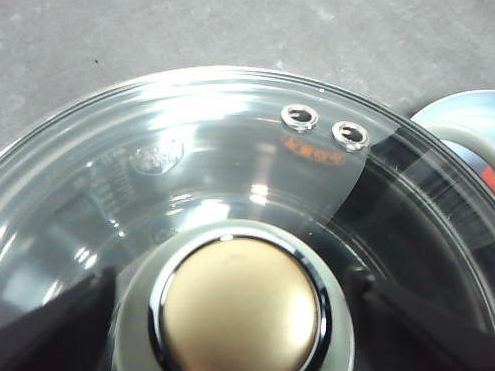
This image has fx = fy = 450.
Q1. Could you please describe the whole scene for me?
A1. The photo looks down at a clear, shiny lid with a round knob that has a gold-coloured top. The lid rests over a dark interior on a grey surface, and part of another object with a pale, curved edge shows at the right. Blurry dark shapes, probably the gripper's fingers, appear near the bottom on both sides of the knob.

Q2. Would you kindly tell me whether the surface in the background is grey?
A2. Yes, the background surface is grey.

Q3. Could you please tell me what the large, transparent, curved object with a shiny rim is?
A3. A clear lid, probably glass.

Q4. The knob at pixel (240, 323) sideways from the fingers: how far?
A4. Roughly 0.002 m to the right for the knob at pixel (240, 323).

